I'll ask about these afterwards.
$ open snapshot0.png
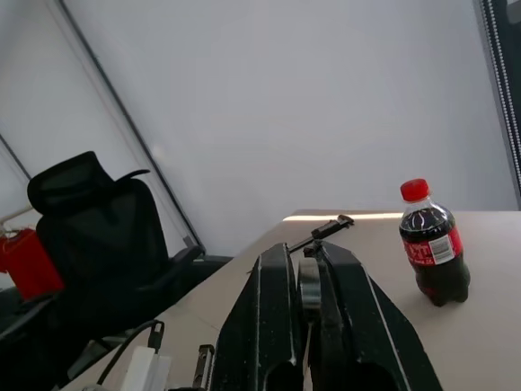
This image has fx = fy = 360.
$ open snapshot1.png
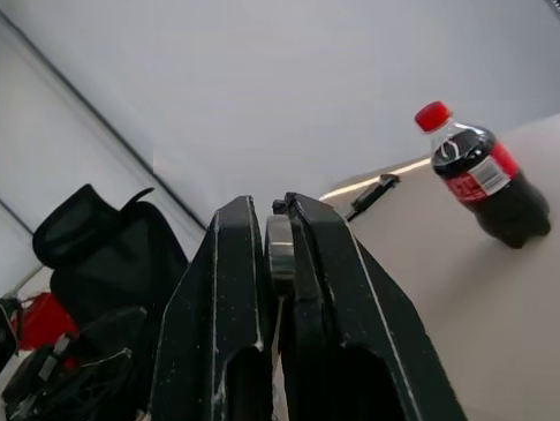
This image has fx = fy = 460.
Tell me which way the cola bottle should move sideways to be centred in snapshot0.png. Left
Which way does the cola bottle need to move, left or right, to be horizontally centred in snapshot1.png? Left
